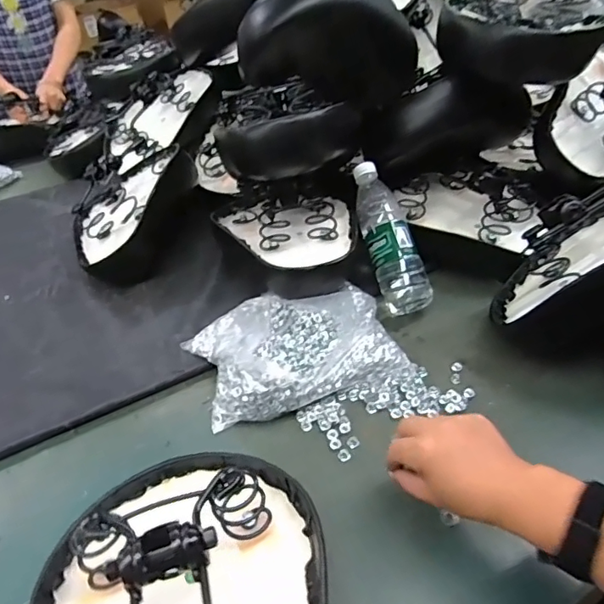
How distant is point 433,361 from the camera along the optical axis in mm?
641

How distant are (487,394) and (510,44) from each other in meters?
0.454

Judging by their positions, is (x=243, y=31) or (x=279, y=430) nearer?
(x=279, y=430)

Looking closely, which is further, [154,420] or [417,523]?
[154,420]

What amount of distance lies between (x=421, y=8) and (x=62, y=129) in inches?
31.34

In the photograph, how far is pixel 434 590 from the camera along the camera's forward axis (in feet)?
1.483

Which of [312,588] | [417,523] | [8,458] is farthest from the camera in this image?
[8,458]

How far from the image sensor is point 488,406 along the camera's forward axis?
22.59 inches

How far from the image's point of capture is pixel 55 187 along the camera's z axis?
1.081 meters

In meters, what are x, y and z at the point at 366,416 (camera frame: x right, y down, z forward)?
(0.074, 0.131, 0.574)

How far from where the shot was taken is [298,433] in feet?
1.852

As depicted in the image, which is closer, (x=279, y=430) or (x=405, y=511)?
(x=405, y=511)

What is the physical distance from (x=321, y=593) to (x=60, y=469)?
33.0 centimetres

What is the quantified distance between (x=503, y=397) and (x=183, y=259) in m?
0.519

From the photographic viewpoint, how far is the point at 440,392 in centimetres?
58.8

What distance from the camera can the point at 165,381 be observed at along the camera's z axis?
24.68 inches

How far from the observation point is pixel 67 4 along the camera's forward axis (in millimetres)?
1368

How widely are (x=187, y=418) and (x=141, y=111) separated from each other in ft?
2.110

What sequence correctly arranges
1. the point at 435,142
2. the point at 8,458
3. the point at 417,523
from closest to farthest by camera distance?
the point at 417,523 < the point at 8,458 < the point at 435,142

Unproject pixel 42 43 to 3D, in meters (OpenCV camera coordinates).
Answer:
(-0.697, -0.695, 1.359)

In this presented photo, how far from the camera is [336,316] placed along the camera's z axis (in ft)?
2.116

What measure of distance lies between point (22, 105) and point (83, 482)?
1068 millimetres

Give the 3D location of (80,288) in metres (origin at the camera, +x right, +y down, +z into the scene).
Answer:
(-0.338, -0.021, 0.769)
